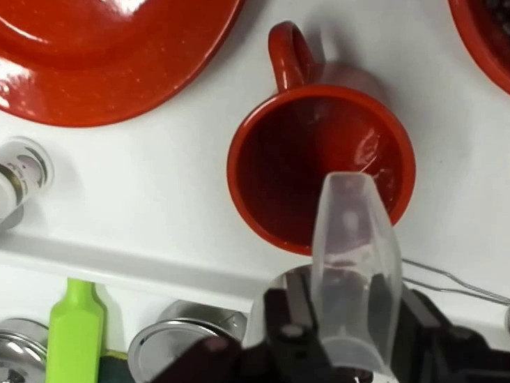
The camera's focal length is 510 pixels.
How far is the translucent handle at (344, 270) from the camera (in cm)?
14.7
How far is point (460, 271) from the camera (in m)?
0.359
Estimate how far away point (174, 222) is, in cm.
38.2
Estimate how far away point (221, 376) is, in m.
0.109
